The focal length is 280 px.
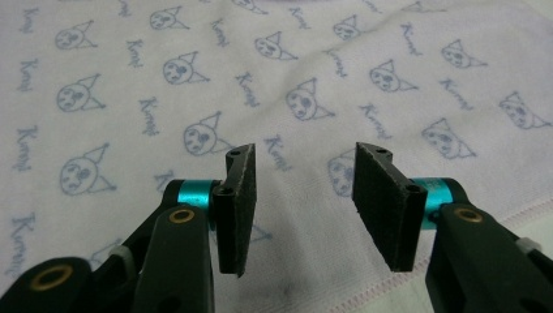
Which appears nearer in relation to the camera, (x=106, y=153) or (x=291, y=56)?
(x=106, y=153)

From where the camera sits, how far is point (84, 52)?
0.176 m

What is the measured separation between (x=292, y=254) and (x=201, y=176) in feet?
0.183

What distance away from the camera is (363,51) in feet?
0.614

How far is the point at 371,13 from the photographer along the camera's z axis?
0.695ft

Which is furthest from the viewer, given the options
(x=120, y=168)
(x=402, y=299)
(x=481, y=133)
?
(x=481, y=133)

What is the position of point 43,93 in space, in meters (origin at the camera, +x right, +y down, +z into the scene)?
(-0.131, -0.035, 0.158)

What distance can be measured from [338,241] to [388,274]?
2.3 centimetres

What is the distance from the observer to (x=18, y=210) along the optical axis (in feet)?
0.406

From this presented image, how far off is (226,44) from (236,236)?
0.484 ft

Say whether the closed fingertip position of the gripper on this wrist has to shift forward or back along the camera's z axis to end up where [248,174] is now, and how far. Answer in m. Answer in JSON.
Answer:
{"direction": "back", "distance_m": 0.023}

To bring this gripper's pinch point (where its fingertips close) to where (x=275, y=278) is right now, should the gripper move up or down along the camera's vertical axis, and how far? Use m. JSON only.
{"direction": "down", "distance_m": 0.043}

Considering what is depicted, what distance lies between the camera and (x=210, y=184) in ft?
0.270

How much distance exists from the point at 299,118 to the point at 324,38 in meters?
0.073

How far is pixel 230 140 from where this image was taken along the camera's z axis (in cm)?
14.7

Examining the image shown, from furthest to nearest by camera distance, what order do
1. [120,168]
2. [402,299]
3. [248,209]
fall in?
[120,168]
[402,299]
[248,209]

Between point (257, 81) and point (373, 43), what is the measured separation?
0.087 m

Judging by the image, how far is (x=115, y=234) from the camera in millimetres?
120

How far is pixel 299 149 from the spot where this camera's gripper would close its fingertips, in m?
0.035

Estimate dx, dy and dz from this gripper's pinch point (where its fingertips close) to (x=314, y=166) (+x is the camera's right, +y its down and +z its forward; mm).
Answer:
(10, -1, 28)

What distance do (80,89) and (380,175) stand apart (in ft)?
0.551

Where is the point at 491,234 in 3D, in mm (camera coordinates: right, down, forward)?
(46, 17, 60)

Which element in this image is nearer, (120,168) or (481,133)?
(120,168)

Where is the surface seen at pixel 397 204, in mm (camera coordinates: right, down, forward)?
(31, 12, 73)

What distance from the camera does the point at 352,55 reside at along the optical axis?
0.604ft

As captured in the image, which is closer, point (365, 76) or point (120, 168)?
point (120, 168)

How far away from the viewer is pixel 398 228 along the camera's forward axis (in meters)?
0.073
